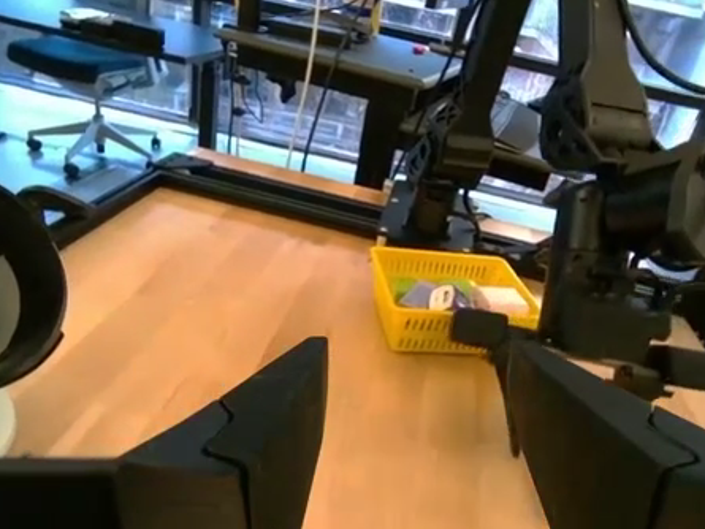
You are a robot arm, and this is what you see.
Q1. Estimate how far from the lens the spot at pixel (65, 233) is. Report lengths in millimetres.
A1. Approximately 535 mm.

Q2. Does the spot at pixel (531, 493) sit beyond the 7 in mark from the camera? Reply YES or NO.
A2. YES.

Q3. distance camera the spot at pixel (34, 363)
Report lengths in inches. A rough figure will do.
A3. The spot at pixel (34, 363) sits about 10 in away.

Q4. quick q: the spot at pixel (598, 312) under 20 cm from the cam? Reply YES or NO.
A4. NO.

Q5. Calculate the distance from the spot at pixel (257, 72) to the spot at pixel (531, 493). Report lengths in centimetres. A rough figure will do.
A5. They're about 106 cm apart.

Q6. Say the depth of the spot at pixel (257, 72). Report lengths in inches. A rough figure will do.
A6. Depth: 46 in.

